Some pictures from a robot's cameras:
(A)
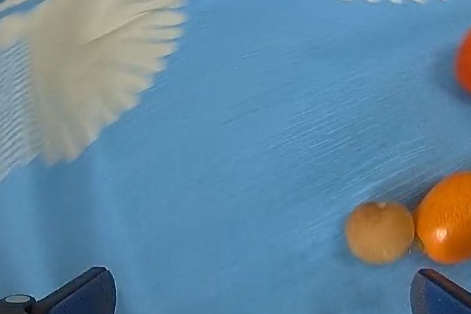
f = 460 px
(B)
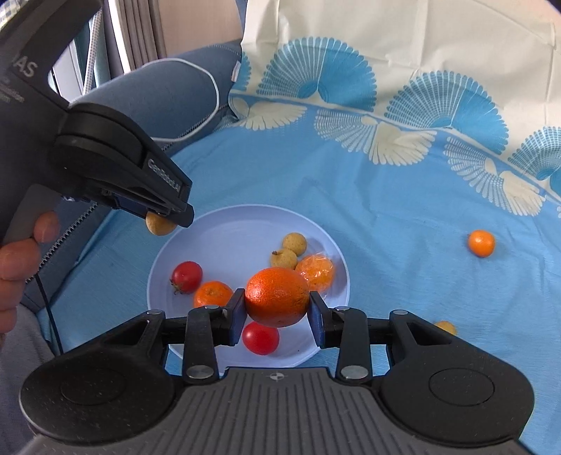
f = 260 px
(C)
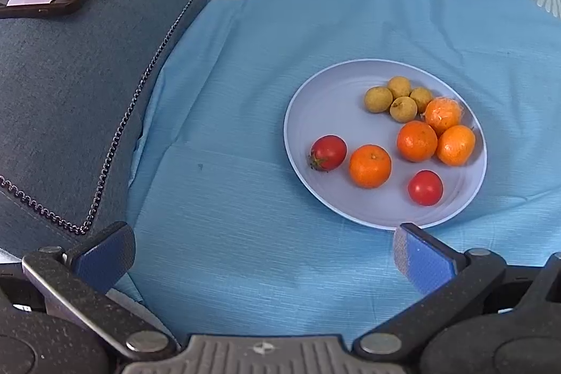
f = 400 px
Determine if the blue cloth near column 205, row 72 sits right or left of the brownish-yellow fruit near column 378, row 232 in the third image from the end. left
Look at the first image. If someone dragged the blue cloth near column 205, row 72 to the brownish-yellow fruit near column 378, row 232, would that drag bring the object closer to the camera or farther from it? closer
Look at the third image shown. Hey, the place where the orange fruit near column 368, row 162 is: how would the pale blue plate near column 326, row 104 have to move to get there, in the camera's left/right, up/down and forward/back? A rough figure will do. 0.03 m to the right, then 0.05 m down, then 0.07 m back
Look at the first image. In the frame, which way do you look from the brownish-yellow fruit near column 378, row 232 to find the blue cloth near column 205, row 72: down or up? up
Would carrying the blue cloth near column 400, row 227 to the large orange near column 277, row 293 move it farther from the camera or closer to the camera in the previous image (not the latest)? closer
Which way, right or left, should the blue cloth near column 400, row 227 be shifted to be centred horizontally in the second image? left
